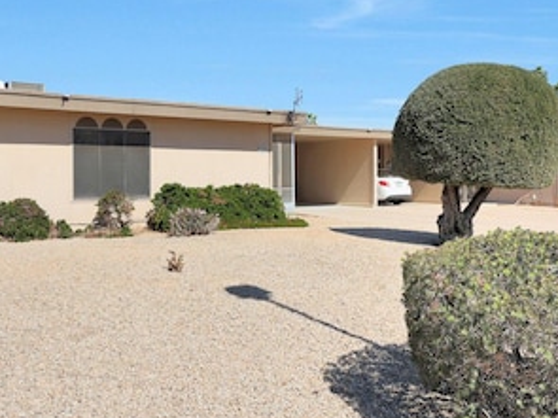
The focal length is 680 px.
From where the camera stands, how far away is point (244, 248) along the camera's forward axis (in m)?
12.3

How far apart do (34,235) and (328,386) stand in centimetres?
1028

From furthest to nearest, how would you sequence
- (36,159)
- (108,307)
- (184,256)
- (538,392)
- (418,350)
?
(36,159), (184,256), (108,307), (418,350), (538,392)

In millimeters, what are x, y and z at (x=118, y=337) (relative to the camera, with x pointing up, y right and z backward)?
(-1184, -1489, -6271)

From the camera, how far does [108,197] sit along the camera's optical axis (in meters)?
15.1

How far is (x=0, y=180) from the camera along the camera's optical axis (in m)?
14.4

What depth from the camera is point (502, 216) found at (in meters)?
22.0

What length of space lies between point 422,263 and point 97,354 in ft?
9.39

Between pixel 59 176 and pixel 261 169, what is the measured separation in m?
5.49

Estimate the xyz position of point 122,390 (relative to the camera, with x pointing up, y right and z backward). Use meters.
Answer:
(-1.30, -1.13, -4.88)

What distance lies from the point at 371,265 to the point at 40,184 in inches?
318

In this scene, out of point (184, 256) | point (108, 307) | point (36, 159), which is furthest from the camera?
point (36, 159)

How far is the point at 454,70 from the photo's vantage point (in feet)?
41.6

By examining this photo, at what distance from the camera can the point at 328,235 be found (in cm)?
1486

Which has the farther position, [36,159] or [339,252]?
[36,159]

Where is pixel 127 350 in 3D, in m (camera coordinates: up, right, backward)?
(-1.22, -1.31, -5.86)

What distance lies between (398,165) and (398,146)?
14.2 inches

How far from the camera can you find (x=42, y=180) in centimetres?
1487

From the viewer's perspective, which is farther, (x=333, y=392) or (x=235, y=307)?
(x=235, y=307)

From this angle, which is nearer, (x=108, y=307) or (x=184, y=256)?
(x=108, y=307)

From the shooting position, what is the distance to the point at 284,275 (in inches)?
375

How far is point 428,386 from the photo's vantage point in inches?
171

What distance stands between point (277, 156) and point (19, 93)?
8.55 m
